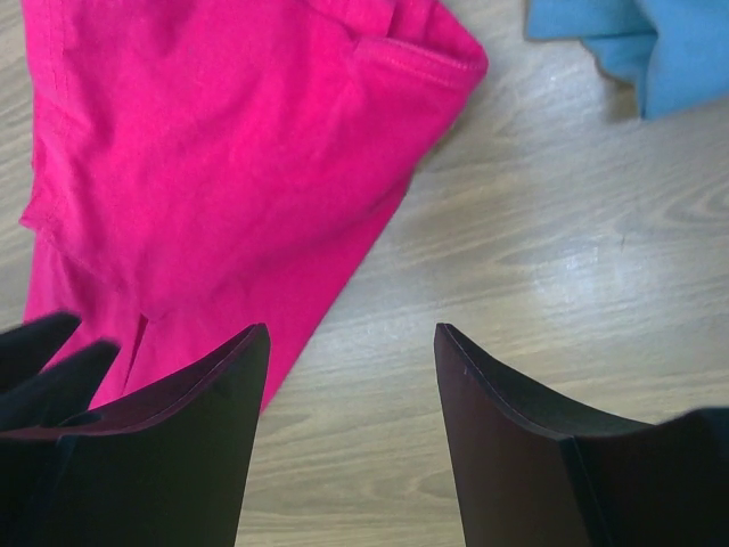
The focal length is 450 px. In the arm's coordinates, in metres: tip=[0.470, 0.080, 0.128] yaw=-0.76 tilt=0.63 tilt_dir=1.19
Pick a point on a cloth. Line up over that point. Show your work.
Cloth: at (664, 46)
Going straight down, the gripper lands at: (408, 256)
Error right in the picture ≈ 0.102 m
Error up in the picture ≈ 0.094 m
Picture right, in the arm's axes = (cos(yaw), sin(yaw)) = (cos(-0.76), sin(-0.76)) = (0.725, -0.689)
Picture up, in the arm's axes = (-sin(yaw), cos(yaw)) = (0.689, 0.725)
Move = error right × picture right + error up × picture up = 0.102 × (0.725, -0.689) + 0.094 × (0.689, 0.725) = (0.139, -0.002) m
Target = tip + move = (0.470, 0.080) + (0.139, -0.002) = (0.609, 0.078) m
Length of the move = √(0.139² + (-0.002)²) = 0.139 m
Lined up already (within 0.02 m)? 0.139 ≥ 0.02, so no
